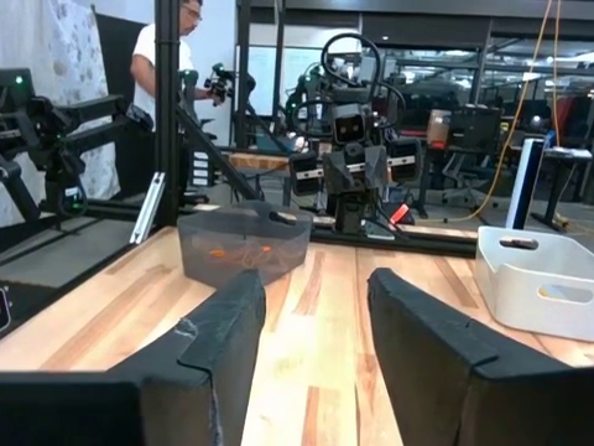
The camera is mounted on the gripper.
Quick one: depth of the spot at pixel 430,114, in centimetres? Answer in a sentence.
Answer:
The range from the camera to the spot at pixel 430,114 is 364.6 cm.
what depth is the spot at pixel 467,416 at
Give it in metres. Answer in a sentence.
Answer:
The spot at pixel 467,416 appears at a camera distance of 0.063 m.
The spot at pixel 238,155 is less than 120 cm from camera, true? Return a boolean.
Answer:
false
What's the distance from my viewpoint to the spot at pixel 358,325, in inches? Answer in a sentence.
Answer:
From where the picture was taken, the spot at pixel 358,325 is about 19.3 in away.
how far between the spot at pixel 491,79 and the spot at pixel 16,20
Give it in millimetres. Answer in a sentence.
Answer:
The spot at pixel 491,79 and the spot at pixel 16,20 sit about 3822 mm from each other.
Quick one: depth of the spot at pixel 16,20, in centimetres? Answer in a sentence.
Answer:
Measured from the camera, the spot at pixel 16,20 is 228.8 cm away.
